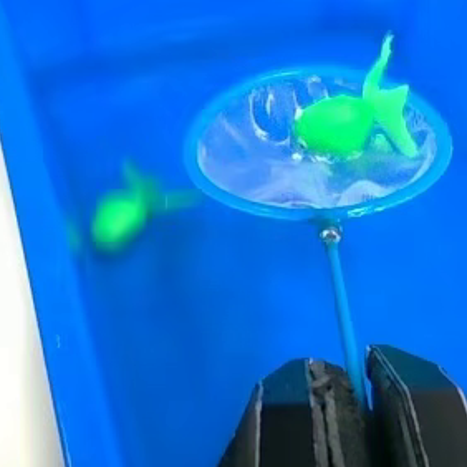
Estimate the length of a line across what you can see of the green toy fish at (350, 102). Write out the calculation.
Real size ≈ 3.2 cm
Edge pixels: (304, 109), (407, 95)
Size in the image = √((407 − 304)² + (109 − 95)²) = 104 px
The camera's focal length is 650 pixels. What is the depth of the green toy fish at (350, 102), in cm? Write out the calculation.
Depth = focal length × real size / size in the image = 650 × 3.2 / 104 = 20.0 cm
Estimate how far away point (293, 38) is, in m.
0.302
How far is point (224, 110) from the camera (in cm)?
19.2
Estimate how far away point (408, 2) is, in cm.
29.1
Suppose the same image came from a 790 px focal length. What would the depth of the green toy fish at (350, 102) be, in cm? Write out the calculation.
Depth = focal length × real size / size in the image = 790 × 3.2 / 104 = 24.3 cm
